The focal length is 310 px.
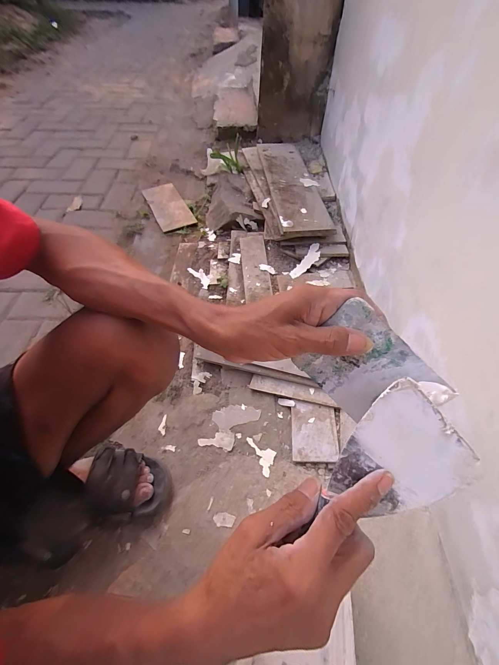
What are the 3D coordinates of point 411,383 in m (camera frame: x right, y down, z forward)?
(0.112, 0.036, 0.211)

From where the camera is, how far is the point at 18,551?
0.388 meters

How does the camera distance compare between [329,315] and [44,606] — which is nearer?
[329,315]

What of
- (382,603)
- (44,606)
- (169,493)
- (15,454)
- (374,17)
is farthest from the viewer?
(374,17)

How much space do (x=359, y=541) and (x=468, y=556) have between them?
331mm

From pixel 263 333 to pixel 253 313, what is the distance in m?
0.019

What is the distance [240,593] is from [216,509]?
14.36 inches

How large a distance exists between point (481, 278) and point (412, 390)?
307 millimetres

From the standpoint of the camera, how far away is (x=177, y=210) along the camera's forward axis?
1167mm

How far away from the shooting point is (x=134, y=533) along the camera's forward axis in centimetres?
52.2

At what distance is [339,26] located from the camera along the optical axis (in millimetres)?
1047

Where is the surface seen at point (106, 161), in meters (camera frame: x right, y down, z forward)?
(-0.680, -0.815, 1.451)

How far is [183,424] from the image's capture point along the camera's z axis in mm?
652

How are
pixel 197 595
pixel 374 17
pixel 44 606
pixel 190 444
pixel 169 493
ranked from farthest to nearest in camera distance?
pixel 374 17, pixel 190 444, pixel 169 493, pixel 44 606, pixel 197 595

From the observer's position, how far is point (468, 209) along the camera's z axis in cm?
43.0

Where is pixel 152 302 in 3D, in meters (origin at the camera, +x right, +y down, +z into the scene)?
(-0.087, -0.027, 0.272)

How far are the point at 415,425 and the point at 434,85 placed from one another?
0.602 meters

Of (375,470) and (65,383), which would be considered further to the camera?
(65,383)

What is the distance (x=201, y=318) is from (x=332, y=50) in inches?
54.13

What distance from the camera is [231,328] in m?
0.241

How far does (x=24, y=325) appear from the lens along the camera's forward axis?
0.808 m

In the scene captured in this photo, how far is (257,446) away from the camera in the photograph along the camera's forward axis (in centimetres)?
60.4

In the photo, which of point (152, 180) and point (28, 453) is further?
point (152, 180)
